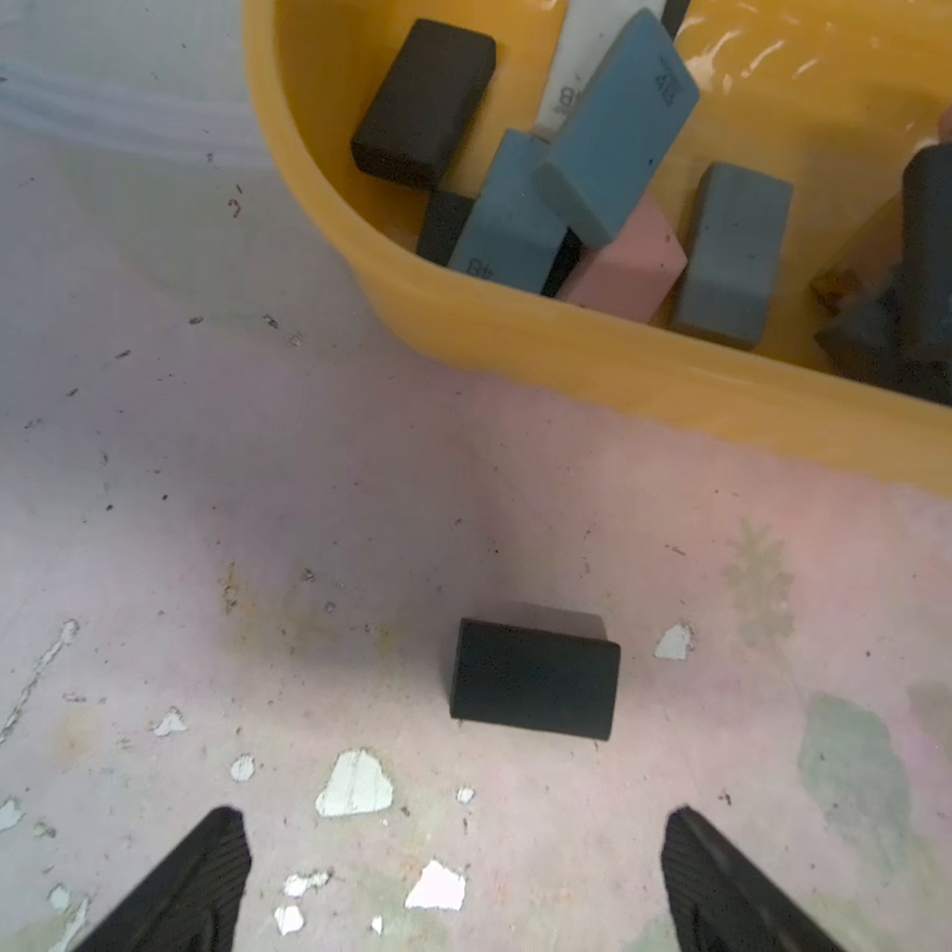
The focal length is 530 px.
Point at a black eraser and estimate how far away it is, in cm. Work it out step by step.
Pixel: (531, 692)
Edges: (454, 667), (616, 691)
Size in pixels = √((616 − 454)² + (691 − 667)²) = 164 px
Real size ≈ 4.4 cm
Distance from the camera = focal length × real size ÷ size in pixels = 530 × 4.4 ÷ 164 = 14.2 cm
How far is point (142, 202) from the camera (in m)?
0.15
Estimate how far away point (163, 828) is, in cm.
14.6
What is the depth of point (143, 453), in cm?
15.1
